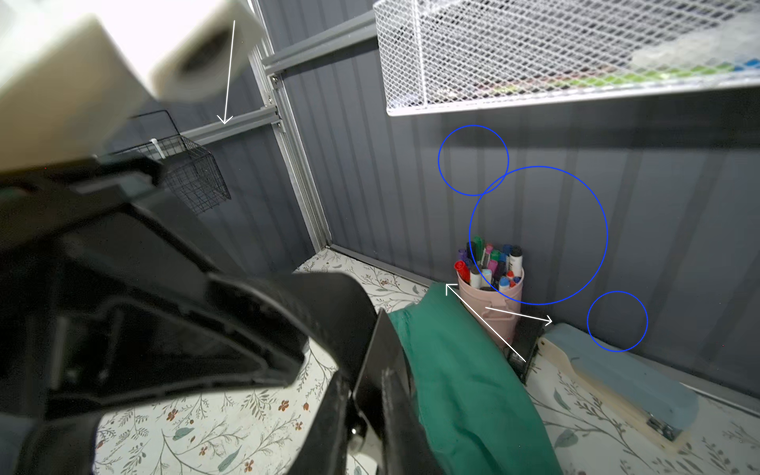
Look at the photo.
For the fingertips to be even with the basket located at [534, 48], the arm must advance 19.9 cm.
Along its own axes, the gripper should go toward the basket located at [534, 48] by 13.6 cm right and 11.7 cm up.
